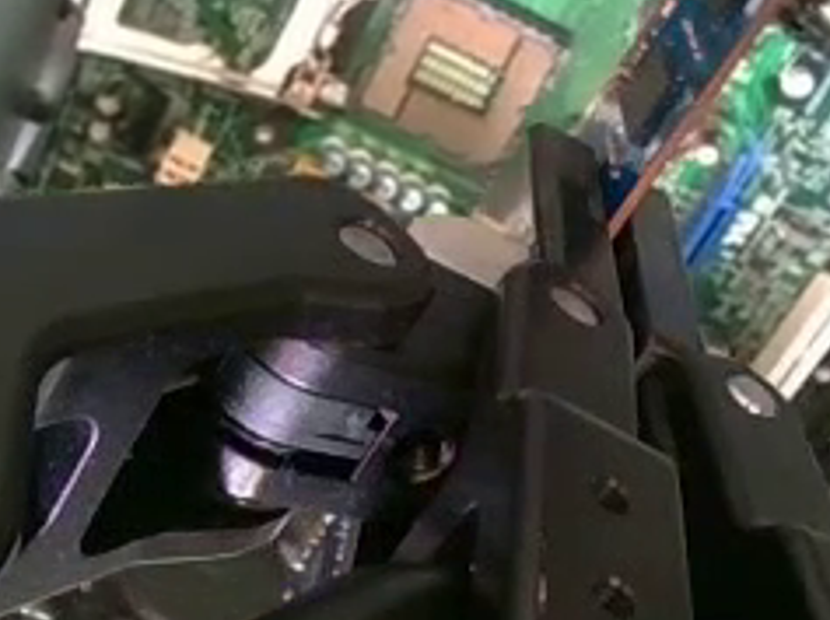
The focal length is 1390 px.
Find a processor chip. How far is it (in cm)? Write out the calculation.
Position in the image: (460, 78)
Endpoints: (389, 39), (527, 107)
Span in pixels = sqrt((527 - 389)**2 + (107 - 39)**2) = 154 px
Real span ~ 3.9 cm
Distance = focal length * real span / span in pixels = 1390 * 3.9 / 154 = 35.2 cm
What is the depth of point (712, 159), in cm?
35.0
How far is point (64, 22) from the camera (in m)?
0.352
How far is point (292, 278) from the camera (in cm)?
10.4
